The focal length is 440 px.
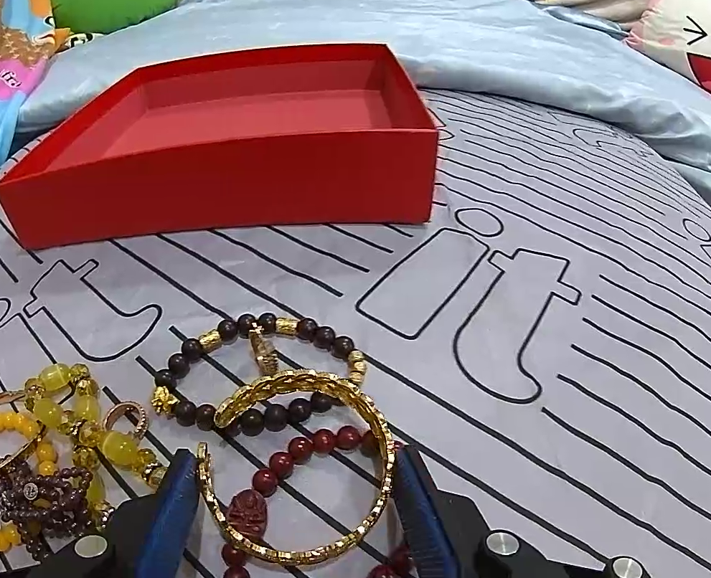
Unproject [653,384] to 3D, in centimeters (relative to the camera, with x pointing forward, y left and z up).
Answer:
(15.2, -12.6, -3.4)

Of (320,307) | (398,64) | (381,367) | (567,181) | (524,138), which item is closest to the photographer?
(381,367)

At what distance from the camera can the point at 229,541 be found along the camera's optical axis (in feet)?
0.351

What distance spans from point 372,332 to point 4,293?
201 mm

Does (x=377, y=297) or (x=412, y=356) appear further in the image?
(x=377, y=297)

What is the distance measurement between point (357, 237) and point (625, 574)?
0.180 meters

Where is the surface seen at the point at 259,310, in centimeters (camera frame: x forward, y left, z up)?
(17.9, 3.9, -0.8)

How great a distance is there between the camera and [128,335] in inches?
6.61

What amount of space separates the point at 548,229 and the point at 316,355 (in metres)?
0.149

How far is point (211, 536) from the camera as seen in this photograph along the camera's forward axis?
0.112 metres

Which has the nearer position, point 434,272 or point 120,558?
point 120,558

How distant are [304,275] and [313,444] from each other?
0.083 meters

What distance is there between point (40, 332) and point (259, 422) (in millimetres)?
123

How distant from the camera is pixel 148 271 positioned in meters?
0.198

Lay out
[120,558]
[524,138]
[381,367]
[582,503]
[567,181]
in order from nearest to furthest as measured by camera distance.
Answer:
[120,558] < [582,503] < [381,367] < [567,181] < [524,138]

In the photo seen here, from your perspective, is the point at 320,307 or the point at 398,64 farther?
the point at 398,64

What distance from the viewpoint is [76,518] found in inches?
3.88

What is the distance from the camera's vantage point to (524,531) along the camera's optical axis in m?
0.113

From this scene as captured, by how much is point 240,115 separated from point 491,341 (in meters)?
0.289

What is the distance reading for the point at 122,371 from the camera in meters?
0.155

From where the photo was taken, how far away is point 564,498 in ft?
0.394

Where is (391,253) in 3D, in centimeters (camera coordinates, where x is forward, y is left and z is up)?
(20.6, -1.7, 1.7)

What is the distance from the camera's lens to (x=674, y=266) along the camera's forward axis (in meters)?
0.210
